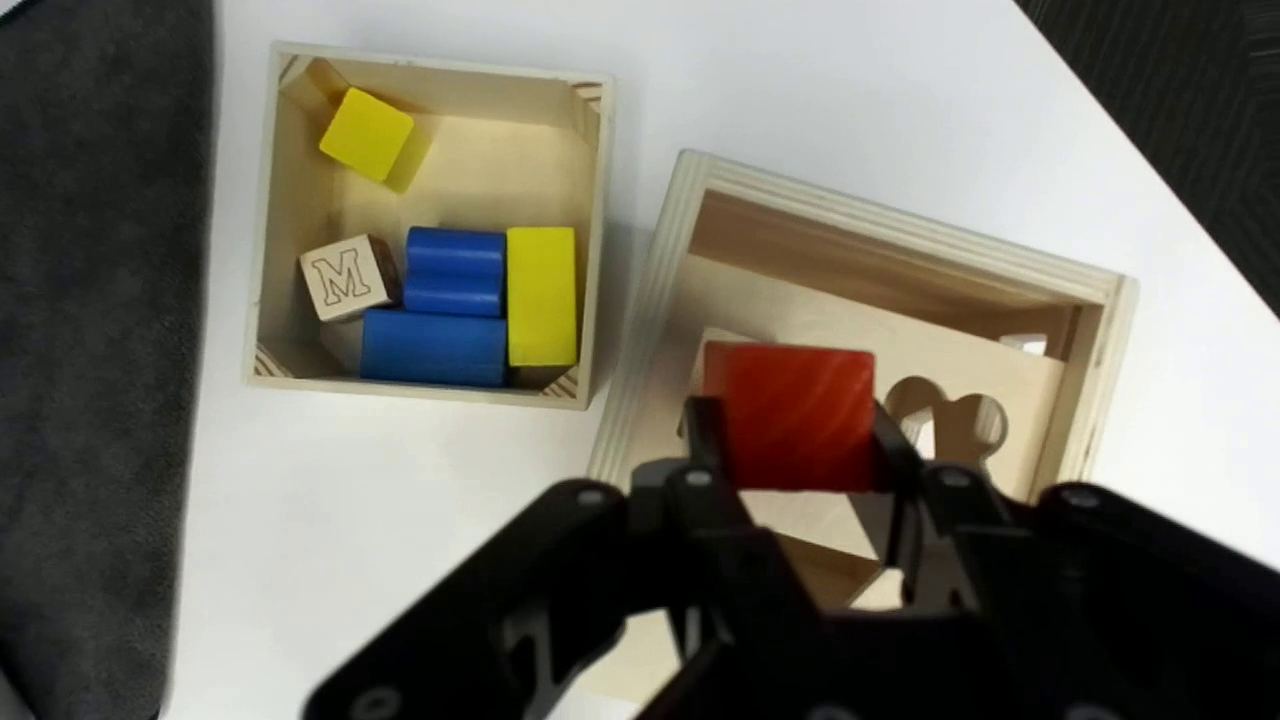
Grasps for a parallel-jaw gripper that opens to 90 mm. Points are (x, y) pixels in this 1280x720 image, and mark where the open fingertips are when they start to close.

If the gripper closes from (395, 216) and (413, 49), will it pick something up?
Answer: Yes

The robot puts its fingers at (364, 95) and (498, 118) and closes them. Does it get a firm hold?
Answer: No

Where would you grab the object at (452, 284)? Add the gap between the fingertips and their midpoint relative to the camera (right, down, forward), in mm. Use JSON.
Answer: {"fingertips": [[475, 409], [510, 221]], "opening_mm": 87, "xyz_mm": [-69, -22, 335]}

